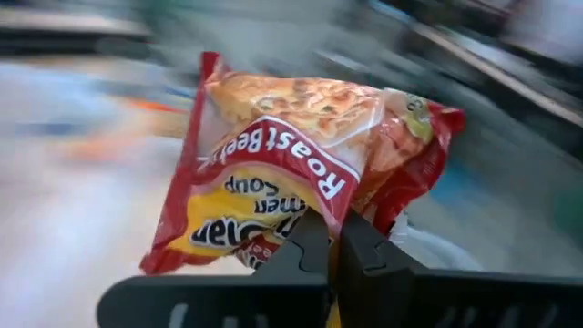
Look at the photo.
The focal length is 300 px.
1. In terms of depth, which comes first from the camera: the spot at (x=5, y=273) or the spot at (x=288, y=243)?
spot at (x=288, y=243)
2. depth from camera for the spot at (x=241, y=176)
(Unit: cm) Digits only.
10.1
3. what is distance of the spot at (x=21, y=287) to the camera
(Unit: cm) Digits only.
29.7
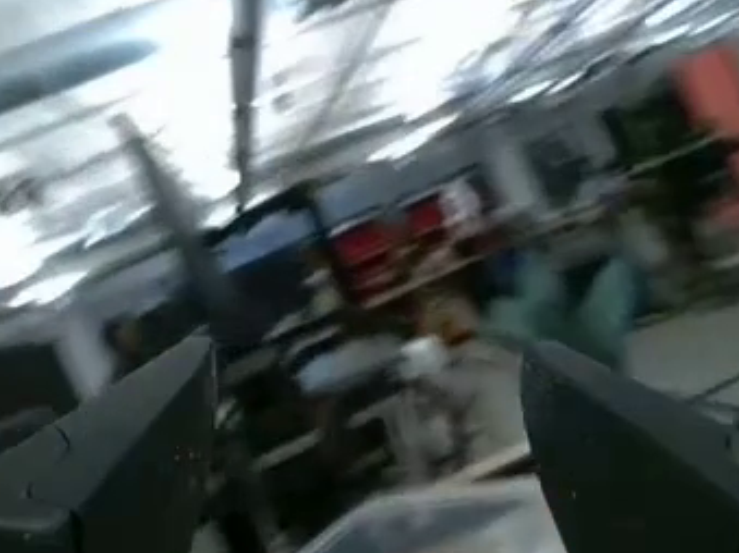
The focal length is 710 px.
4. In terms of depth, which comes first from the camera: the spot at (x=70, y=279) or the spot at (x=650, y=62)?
spot at (x=70, y=279)
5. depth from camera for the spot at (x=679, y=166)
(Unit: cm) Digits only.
502.1
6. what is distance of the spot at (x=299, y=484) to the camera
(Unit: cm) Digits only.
74.8
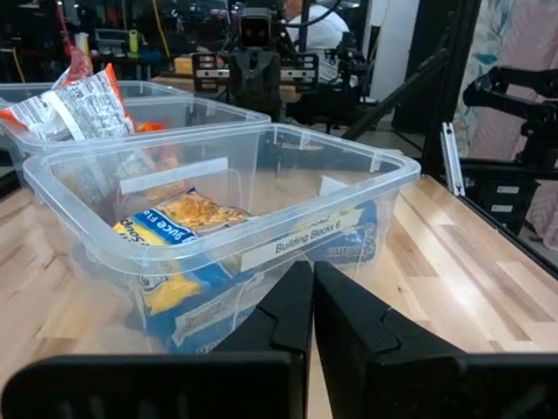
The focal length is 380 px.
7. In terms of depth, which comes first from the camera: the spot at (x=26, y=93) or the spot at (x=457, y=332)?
spot at (x=457, y=332)
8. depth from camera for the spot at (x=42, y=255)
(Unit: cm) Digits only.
42.7
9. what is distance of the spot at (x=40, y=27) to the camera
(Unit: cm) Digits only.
385.4
